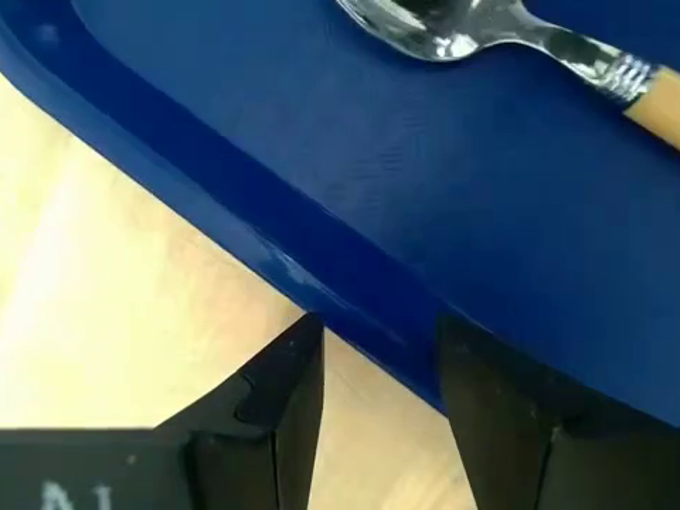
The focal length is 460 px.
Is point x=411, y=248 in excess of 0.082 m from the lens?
yep
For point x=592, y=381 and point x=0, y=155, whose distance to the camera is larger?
point x=0, y=155
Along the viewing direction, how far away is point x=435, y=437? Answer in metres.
0.129 m
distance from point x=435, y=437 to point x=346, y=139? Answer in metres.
0.088 m
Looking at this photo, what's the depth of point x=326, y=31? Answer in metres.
0.128 m
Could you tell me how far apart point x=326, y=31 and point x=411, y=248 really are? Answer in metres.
0.065 m
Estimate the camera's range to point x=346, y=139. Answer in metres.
0.129 m
